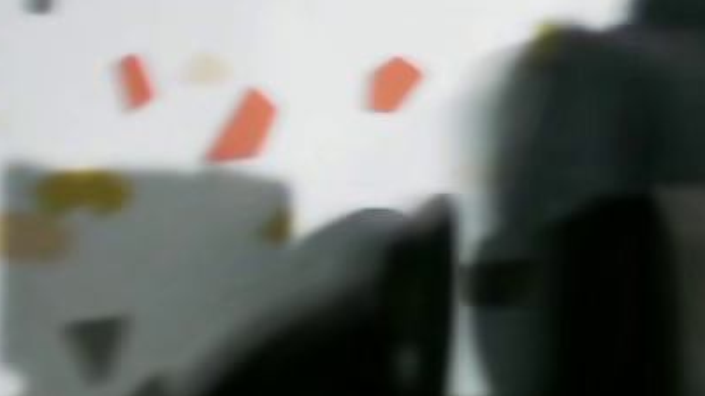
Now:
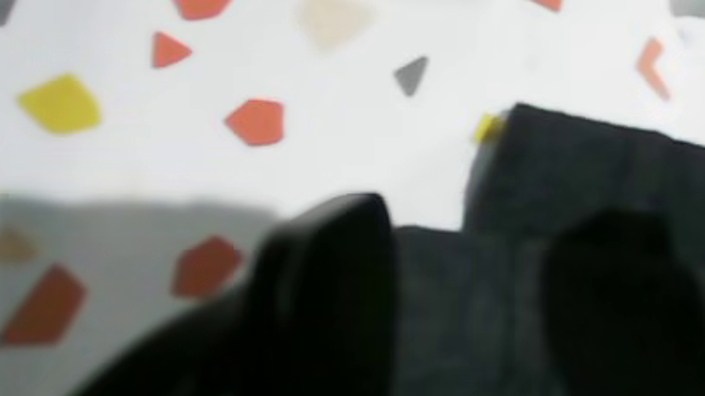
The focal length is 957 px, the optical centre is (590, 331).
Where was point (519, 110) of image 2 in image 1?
out of view
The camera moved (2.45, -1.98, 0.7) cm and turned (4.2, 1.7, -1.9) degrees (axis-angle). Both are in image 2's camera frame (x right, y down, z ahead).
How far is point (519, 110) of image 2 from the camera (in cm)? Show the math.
In image 1: out of view, so can't triangulate
Depth ≈ 16.1 cm
